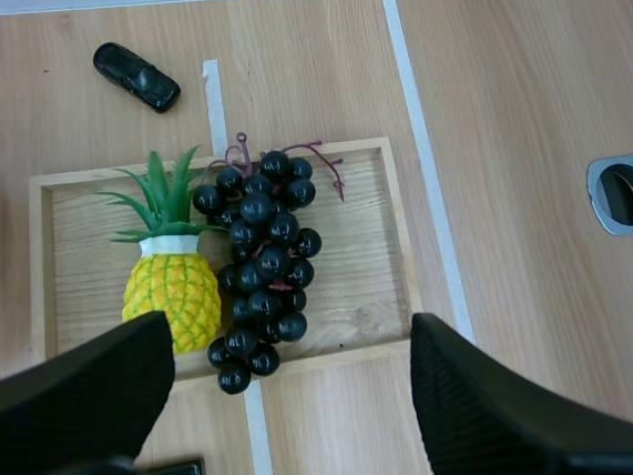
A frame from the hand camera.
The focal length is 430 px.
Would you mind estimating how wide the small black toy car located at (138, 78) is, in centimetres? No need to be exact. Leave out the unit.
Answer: 3
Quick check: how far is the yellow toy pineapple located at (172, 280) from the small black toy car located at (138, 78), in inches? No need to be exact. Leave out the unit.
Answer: 7
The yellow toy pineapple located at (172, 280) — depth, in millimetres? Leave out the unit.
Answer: 257
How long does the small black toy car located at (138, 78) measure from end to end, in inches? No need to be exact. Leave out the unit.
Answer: 3
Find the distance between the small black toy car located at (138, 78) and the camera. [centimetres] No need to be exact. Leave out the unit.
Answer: 33
